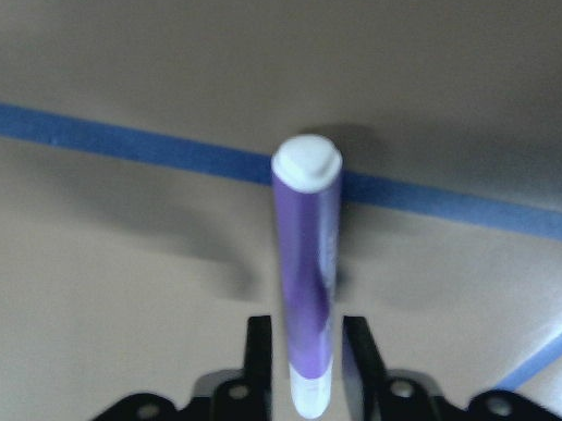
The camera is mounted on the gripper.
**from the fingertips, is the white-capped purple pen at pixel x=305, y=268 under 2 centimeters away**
No

